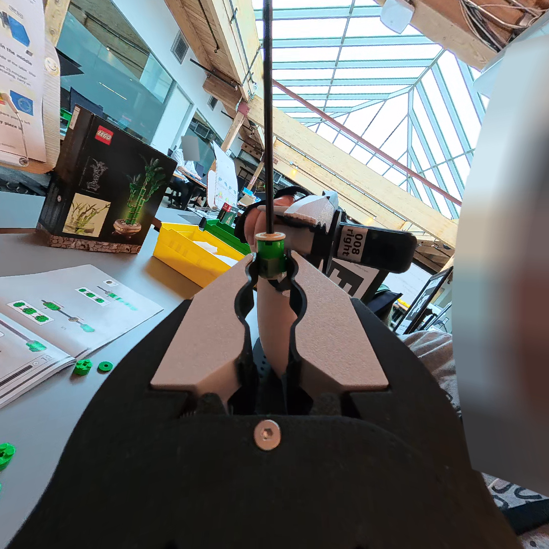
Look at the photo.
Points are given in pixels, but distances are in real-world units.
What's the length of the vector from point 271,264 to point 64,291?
Approx. 41.4 cm.
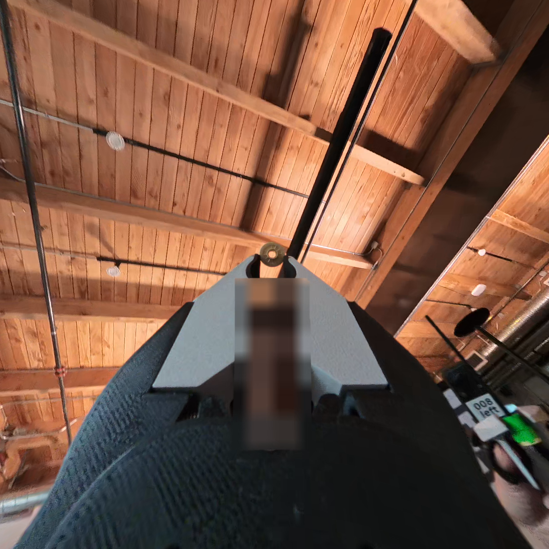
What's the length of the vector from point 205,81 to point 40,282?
Approx. 263.6 cm.
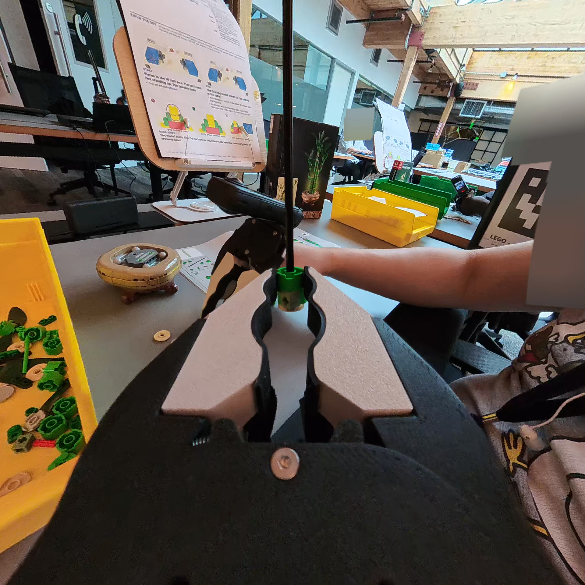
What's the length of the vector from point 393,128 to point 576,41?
Approx. 548.7 cm.
